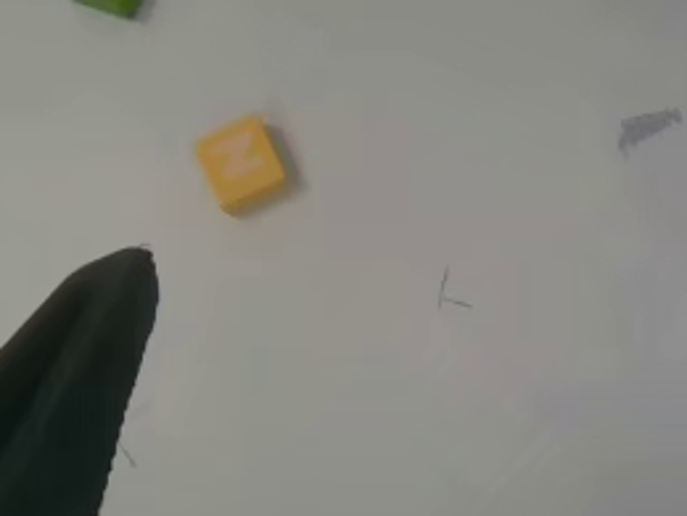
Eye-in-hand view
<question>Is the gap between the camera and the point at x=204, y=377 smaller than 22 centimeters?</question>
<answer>Nope.</answer>
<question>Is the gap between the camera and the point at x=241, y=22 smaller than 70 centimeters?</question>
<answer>Yep.</answer>
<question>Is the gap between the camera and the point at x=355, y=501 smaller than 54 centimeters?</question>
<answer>Yep.</answer>
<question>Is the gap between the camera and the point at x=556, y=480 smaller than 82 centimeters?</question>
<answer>Yep.</answer>
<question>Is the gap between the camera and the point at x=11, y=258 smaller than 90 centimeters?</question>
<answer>Yep.</answer>
